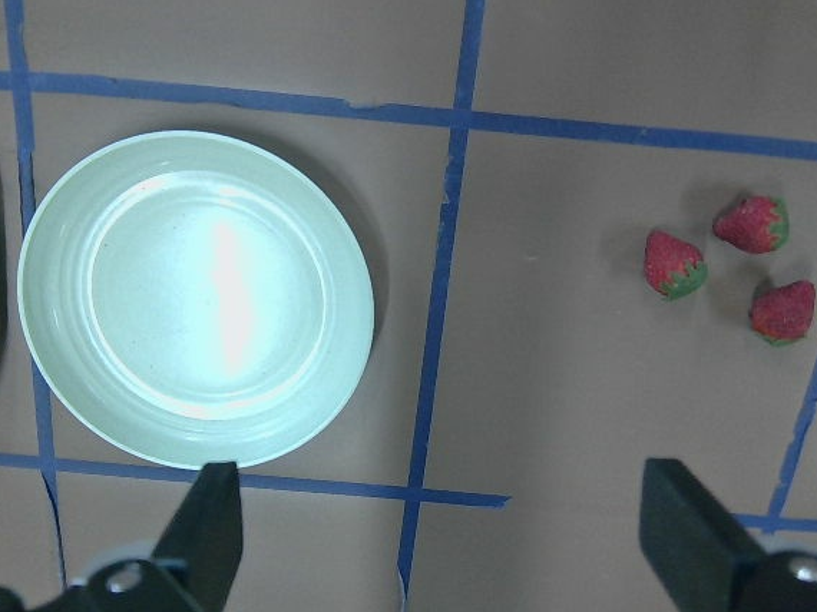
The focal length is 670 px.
(1) To bring the plate at 194,281 to the strawberry at 674,265, should the robot move it toward the left or the right side of the image?
Solution: right
(2) Can you tell me if the strawberry at 674,265 is narrow enough for a gripper that opens to 0.6 in? Return a boolean.
Solution: false
